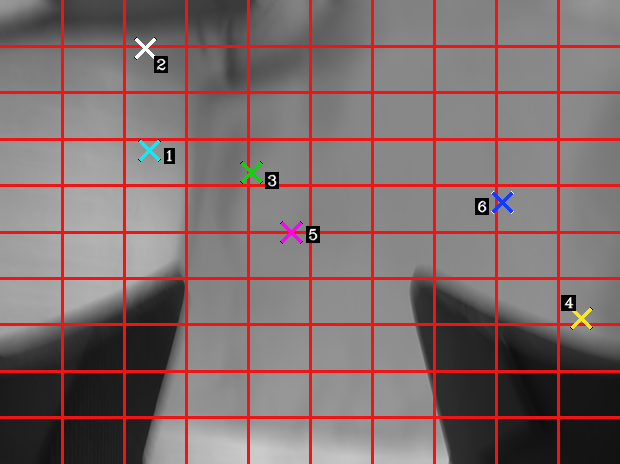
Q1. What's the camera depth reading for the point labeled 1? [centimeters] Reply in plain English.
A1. Maybe 30.1cm.

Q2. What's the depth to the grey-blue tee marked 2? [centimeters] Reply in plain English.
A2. Approximately 25.7cm.

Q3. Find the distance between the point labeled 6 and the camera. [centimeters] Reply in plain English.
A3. Its depth is about 34.0cm.

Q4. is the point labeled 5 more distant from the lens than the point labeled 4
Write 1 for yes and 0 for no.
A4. 0

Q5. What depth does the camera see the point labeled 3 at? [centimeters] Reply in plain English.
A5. Somewhere near 30.9cm.

